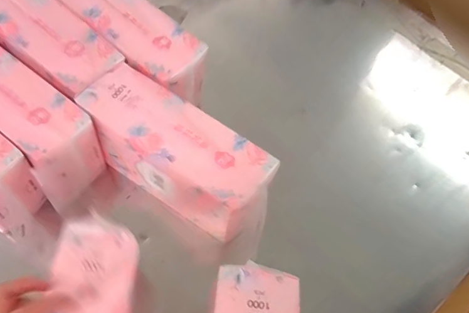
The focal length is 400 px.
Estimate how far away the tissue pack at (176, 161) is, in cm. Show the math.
Edges: (94, 82), (264, 219)
Real size ~ 29.2 cm
Size in the image = sqrt((264 - 94)**2 + (219 - 82)**2) = 218 px
Depth = focal length * real size / size in the image = 400 * 29.2 / 218 = 53.6 cm
